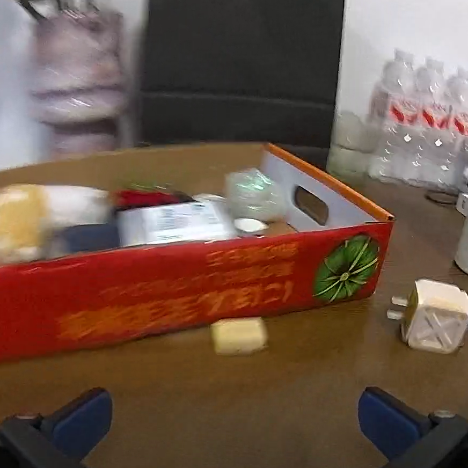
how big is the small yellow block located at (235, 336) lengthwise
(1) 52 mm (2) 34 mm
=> 2
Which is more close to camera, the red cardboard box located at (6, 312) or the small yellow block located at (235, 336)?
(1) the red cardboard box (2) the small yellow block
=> 1
